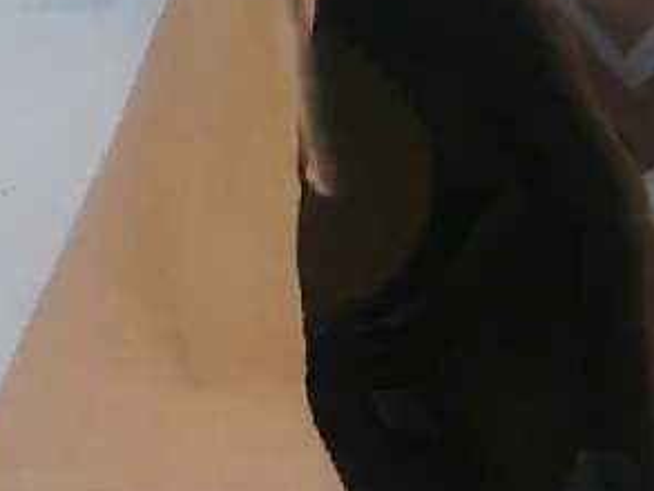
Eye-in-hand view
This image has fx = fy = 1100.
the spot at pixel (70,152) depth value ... 19.8 in.
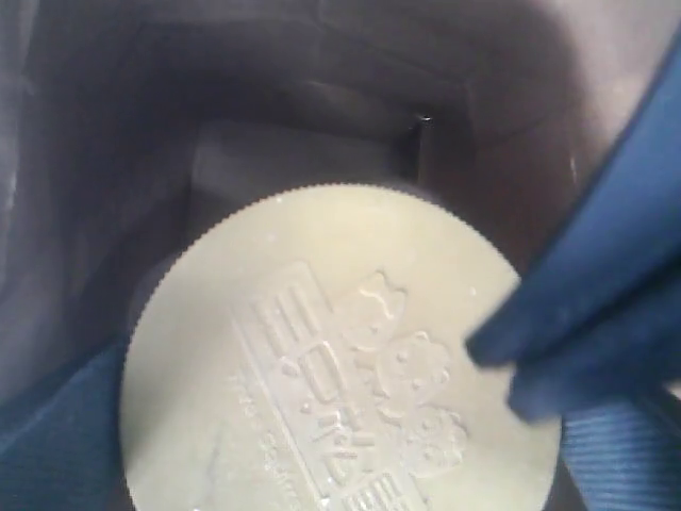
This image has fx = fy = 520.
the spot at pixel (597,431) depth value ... 3.9 in.
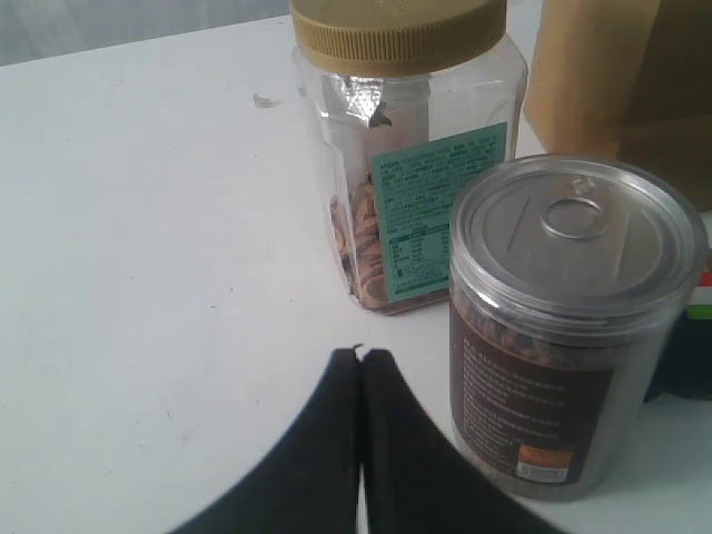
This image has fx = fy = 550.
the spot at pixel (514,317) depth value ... 6.3 in.
